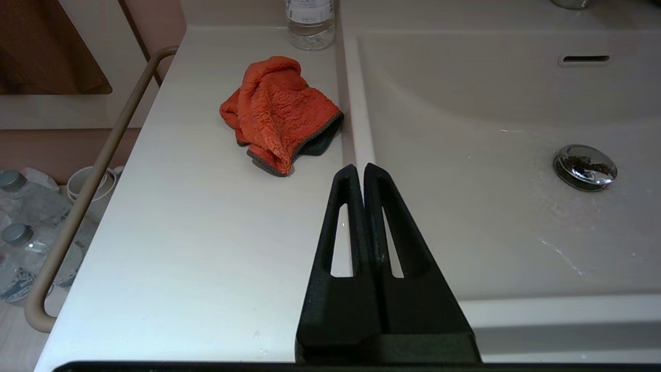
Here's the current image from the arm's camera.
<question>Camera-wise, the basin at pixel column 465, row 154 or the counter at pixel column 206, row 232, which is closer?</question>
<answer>Between the basin at pixel column 465, row 154 and the counter at pixel column 206, row 232, the lens is nearest to the counter.</answer>
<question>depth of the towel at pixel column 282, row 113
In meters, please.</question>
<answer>Measured from the camera, the towel at pixel column 282, row 113 is 0.323 meters away.</answer>
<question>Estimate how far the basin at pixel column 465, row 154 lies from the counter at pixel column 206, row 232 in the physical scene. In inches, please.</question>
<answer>The distance of the counter at pixel column 206, row 232 from the basin at pixel column 465, row 154 is about 12.5 inches.</answer>
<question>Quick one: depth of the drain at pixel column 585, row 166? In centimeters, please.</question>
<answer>The drain at pixel column 585, row 166 has a depth from the camera of 41.3 centimeters.</answer>
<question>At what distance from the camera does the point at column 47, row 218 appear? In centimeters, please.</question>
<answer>The point at column 47, row 218 appears at a camera distance of 61.4 centimeters.</answer>
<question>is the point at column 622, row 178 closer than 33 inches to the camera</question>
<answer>Yes.</answer>
